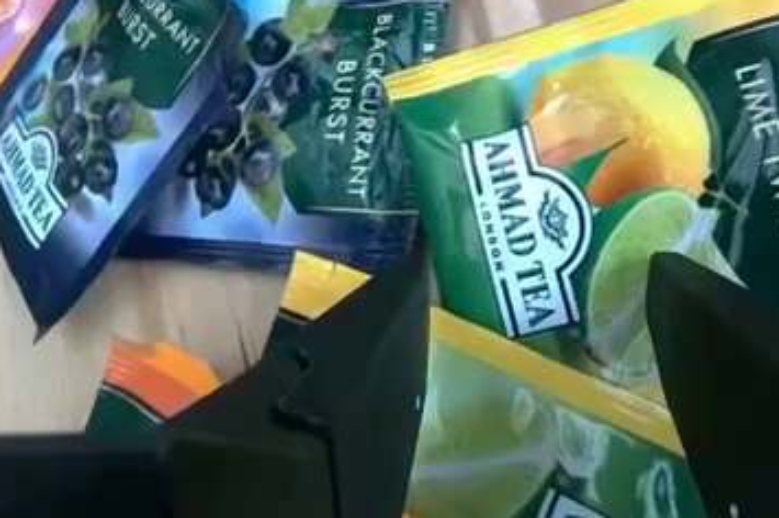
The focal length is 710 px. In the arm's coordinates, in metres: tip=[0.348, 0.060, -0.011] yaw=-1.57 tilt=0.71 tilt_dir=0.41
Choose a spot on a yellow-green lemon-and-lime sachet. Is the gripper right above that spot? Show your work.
Yellow-green lemon-and-lime sachet: pixel (692, 181)
Going straight down, the gripper lands at: (554, 280)
Offset right in the picture ≈ 0.022 m
Offset up in the picture ≈ 0.012 m
Picture right, in the arm's axes = (cos(yaw), sin(yaw)) = (cos(-1.57), sin(-1.57)) = (0.001, -1.000)
Picture up, in the arm's axes = (-sin(yaw), cos(yaw)) = (1.000, 0.001)
Move = offset right × picture right + offset up × picture up = 0.022 × (0.001, -1.000) + 0.012 × (1.000, 0.001) = (0.012, -0.022) m
New position = tip + move = (0.348, 0.060) + (0.012, -0.022) = (0.360, 0.038) m
Length of the move = √(0.012² + (-0.022)²) = 0.025 m
Lined up (within 0.02 m)? 0.025 ≥ 0.02, so no
